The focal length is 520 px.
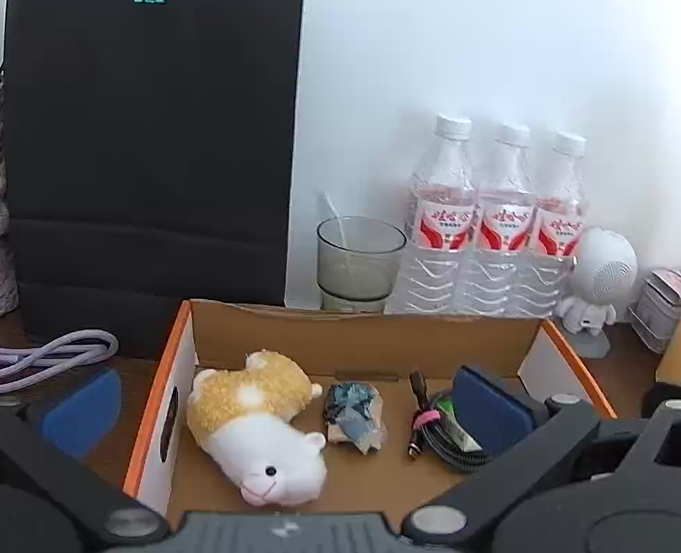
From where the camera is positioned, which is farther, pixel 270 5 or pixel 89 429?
pixel 270 5

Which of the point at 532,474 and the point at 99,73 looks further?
the point at 99,73

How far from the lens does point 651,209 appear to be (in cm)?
55.0

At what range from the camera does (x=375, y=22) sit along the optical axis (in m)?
0.44

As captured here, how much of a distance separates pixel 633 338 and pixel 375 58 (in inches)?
17.92

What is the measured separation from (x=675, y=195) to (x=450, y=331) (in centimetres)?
35.5

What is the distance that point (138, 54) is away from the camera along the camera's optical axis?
1.141ft

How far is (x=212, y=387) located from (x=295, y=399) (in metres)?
0.07

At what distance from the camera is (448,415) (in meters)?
0.40

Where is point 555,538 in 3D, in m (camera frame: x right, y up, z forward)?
(0.028, -0.033, 0.057)

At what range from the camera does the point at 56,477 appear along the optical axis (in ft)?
0.21

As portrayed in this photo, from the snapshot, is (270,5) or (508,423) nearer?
(508,423)

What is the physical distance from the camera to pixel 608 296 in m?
0.52

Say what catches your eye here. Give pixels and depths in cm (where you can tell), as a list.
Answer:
- purple cord (10, 357)
- black paper bag (150, 150): 38.0 cm
- glass (356, 262)
- yellow-and-white plush toy (262, 423): 34.0 cm
- open cardboard box (360, 323): 44.6 cm
- coiled black cable (458, 455)

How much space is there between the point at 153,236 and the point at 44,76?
0.16 meters

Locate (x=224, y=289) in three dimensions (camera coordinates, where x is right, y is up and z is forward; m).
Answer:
(-0.097, -0.011, 0.435)

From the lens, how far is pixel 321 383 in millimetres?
458

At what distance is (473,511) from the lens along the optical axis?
6.5 cm
